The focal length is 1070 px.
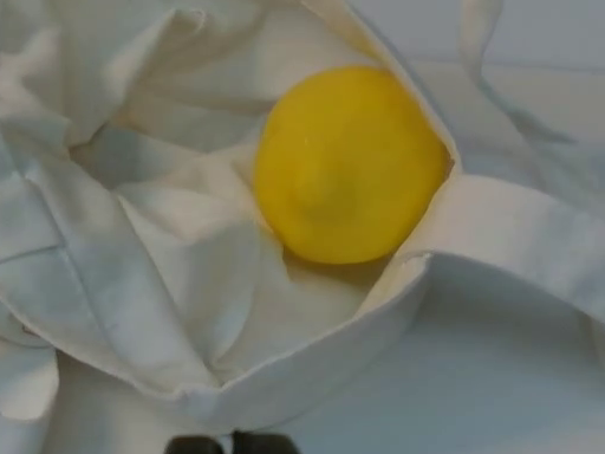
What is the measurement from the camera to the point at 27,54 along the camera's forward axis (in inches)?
15.22

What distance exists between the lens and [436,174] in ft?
1.14

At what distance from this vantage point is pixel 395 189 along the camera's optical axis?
34.5cm

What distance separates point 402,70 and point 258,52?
164 mm

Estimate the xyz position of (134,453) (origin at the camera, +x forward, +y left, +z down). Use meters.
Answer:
(0.336, 0.053, 0.072)

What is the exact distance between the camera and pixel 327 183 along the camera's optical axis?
0.34 metres

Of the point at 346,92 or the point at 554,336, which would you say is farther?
the point at 554,336

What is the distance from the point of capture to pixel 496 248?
304 millimetres

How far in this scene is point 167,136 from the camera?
0.47 m

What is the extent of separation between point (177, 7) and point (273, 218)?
149 mm

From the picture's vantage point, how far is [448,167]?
0.35 m

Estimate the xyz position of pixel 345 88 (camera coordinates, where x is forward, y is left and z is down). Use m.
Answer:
(0.352, -0.014, -0.045)

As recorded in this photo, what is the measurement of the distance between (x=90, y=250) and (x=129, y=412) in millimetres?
58

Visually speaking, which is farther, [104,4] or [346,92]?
[104,4]

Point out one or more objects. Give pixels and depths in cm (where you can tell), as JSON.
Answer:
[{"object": "lemon", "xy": [350, 163], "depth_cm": 34.1}, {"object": "bag", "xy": [79, 147]}]

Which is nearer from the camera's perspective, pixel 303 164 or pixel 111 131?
pixel 303 164

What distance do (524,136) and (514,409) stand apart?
149 mm

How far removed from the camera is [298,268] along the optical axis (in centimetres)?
36.7
